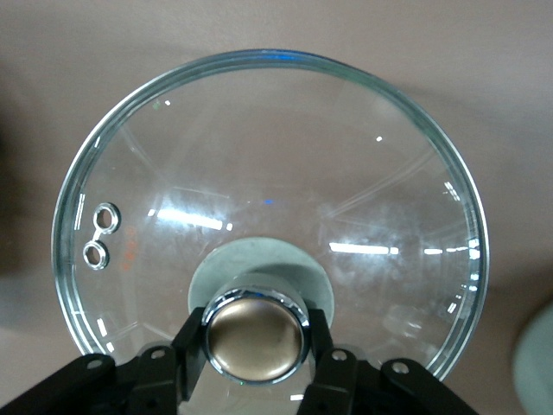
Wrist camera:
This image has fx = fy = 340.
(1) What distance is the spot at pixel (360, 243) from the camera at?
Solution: Roughly 267 millimeters.
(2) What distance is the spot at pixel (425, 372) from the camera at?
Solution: Roughly 106 millimeters.
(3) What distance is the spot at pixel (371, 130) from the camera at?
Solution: Roughly 279 millimeters.
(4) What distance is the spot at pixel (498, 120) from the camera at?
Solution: Roughly 305 millimeters.
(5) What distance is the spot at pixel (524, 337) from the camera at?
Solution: Roughly 375 millimeters.
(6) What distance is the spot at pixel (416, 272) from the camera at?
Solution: Roughly 232 millimeters.
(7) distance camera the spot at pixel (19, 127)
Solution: Roughly 374 millimeters.
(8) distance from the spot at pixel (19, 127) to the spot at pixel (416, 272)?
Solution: Roughly 436 millimeters.
